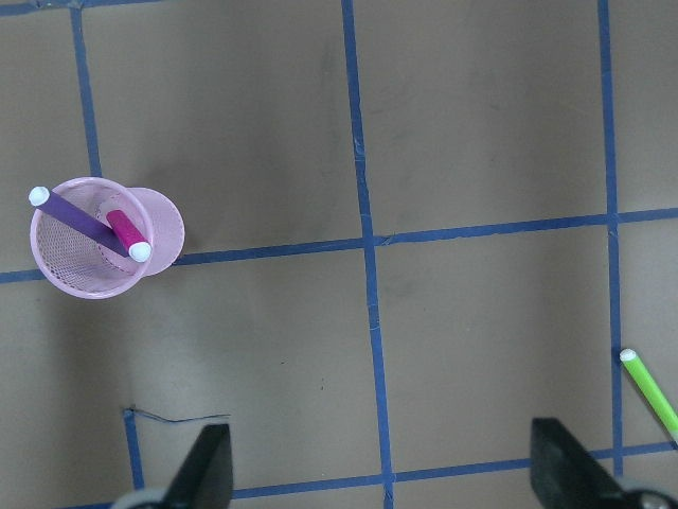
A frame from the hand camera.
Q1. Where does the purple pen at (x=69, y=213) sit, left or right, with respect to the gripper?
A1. That's left.

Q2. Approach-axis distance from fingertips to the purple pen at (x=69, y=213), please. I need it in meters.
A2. Roughly 0.183 meters.

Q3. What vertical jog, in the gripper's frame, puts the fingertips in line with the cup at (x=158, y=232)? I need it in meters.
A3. The up/down offset of the cup at (x=158, y=232) from the tool axis, in the end effector's frame, is 0.048 meters up.

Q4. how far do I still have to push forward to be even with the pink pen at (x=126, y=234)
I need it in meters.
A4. The pink pen at (x=126, y=234) is 0.215 meters ahead.

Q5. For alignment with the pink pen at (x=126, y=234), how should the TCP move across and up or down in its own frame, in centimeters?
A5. Move 17.3 centimeters to the left and 4.9 centimeters up.

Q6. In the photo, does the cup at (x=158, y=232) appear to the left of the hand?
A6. yes

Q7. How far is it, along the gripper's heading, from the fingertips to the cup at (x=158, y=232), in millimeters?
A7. 246 millimeters from the fingertips.

